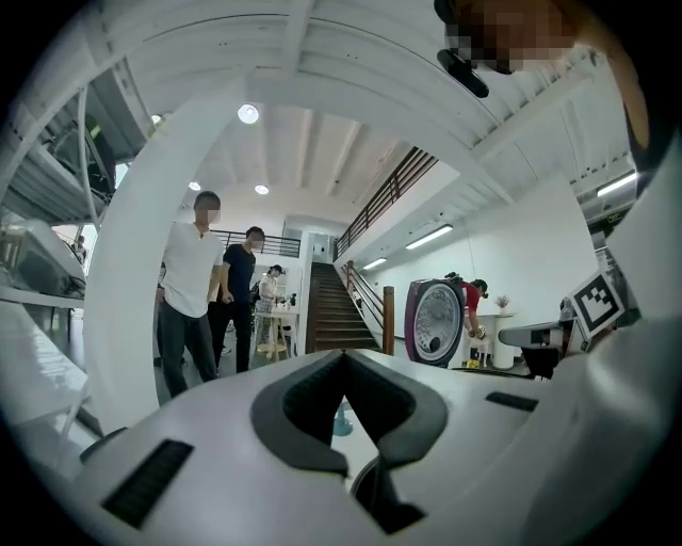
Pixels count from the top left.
> Looking at this photo, is the spot at (353, 414) farther from the camera than the spot at (409, 241)?
no
> Estimate how far from the lens the spot at (194, 269) is. Reply in plain English.
It's about 0.80 m away.
> Looking at this photo, what's the depth of the spot at (396, 202)? Reply in plain English.
Close to 2.74 m.
> Tell me the distance from the viewpoint to the spot at (441, 151). Reply in plain English.
About 1.25 m from the camera.
> the camera and the spot at (301, 222) less than 8.7 m apart?
yes
> Give me the depth of the spot at (401, 253). Reply in plain English.
I'd say 4.24 m.
> Between the spot at (353, 414) and the spot at (194, 269), how far is it? Reply in plain English.
Somewhere around 1.15 m.
